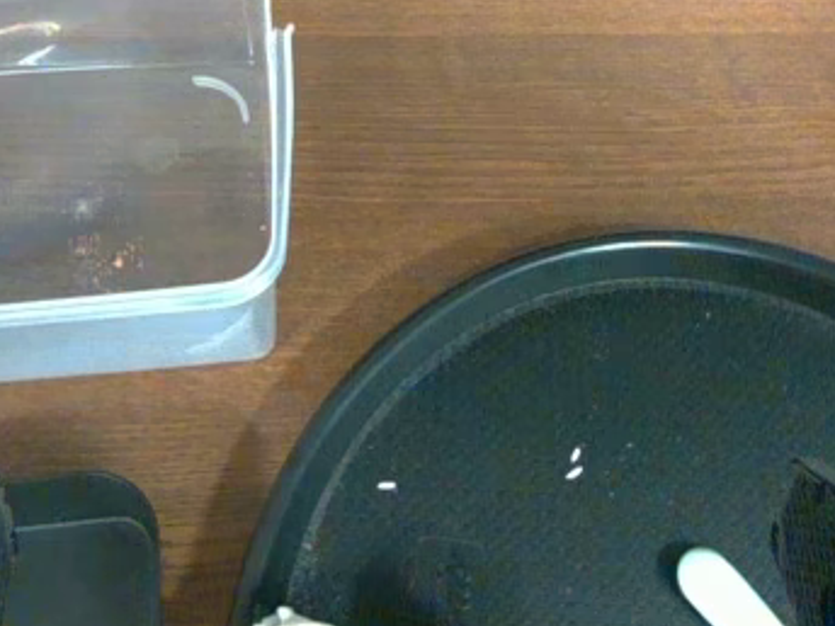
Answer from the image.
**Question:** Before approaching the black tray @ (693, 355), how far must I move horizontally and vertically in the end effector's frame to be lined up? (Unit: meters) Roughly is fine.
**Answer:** 0.13 metres right, then 0.13 metres down.

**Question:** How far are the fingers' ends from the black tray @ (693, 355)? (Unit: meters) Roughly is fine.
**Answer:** 0.28 metres.

